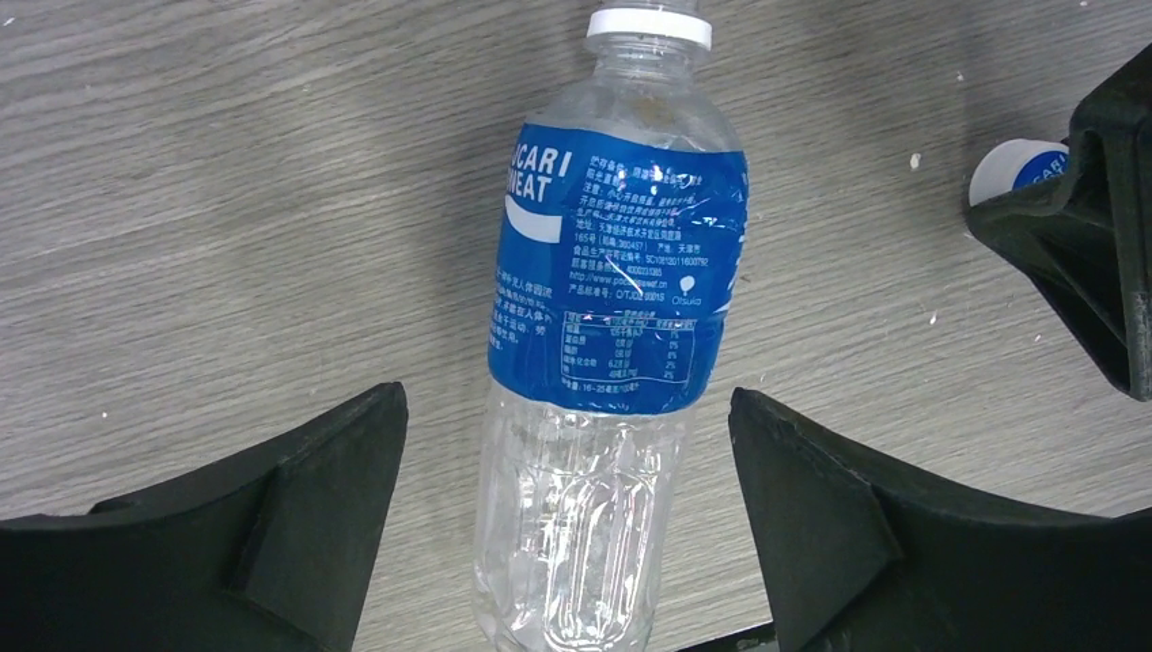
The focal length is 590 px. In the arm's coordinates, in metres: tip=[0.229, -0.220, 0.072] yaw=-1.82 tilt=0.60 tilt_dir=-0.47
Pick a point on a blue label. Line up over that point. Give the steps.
Blue label: at (625, 211)
Going straight down, the gripper lands at: (563, 399)
Offset right in the picture ≈ 0.014 m
Offset up in the picture ≈ 0.047 m
Picture right, in the arm's axes = (cos(yaw), sin(yaw)) = (cos(-1.82), sin(-1.82)) = (-0.247, -0.969)
Picture up, in the arm's axes = (-sin(yaw), cos(yaw)) = (0.969, -0.247)
Move = offset right × picture right + offset up × picture up = 0.014 × (-0.247, -0.969) + 0.047 × (0.969, -0.247) = (0.042, -0.025) m
Target = tip + move = (0.229, -0.220) + (0.042, -0.025) = (0.271, -0.245) m
Distance to move = √(0.042² + (-0.025)²) = 0.049 m
Already lined up (within 0.02 m)? 0.049 ≥ 0.02, so no
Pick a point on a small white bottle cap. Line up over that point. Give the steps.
Small white bottle cap: at (1022, 163)
Going straight down, the gripper lands at: (563, 399)
Offset right in the picture ≈ 0.160 m
Offset up in the picture ≈ 0.056 m
Picture right, in the arm's axes = (cos(yaw), sin(yaw)) = (cos(-1.82), sin(-1.82)) = (-0.247, -0.969)
Picture up, in the arm's axes = (-sin(yaw), cos(yaw)) = (0.969, -0.247)
Move = offset right × picture right + offset up × picture up = 0.160 × (-0.247, -0.969) + 0.056 × (0.969, -0.247) = (0.015, -0.169) m
Target = tip + move = (0.229, -0.220) + (0.015, -0.169) = (0.244, -0.389) m
Distance to move = √(0.015² + (-0.169)²) = 0.170 m
Already lined up (within 0.02 m)? 0.170 ≥ 0.02, so no
